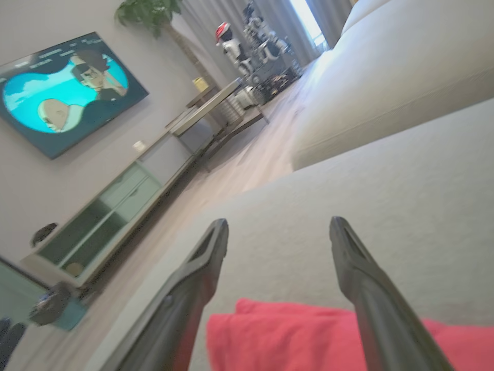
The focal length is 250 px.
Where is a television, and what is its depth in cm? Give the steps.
Position in the image: (56, 89)
Opposite edges: (32, 53), (88, 136)
Apparent size = √((88 − 32)² + (136 − 53)²) = 100 px
Actual size ≈ 77.8 cm
Distance = focal length × actual size ÷ apparent size = 250 × 77.8 ÷ 100 = 194.5 cm
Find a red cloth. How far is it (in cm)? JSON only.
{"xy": [306, 335], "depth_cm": 13.6}
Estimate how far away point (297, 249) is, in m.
0.26
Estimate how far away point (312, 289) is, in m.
0.21
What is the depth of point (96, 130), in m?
2.23
